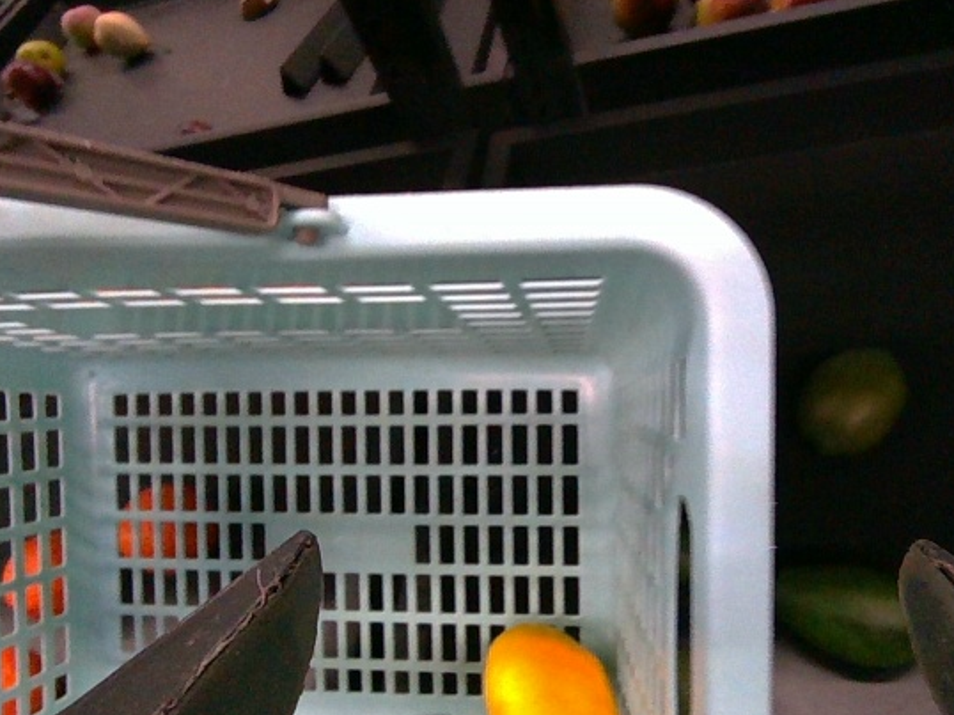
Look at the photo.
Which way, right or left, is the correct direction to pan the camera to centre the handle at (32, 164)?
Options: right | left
left

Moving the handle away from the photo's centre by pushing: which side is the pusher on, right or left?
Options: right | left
right

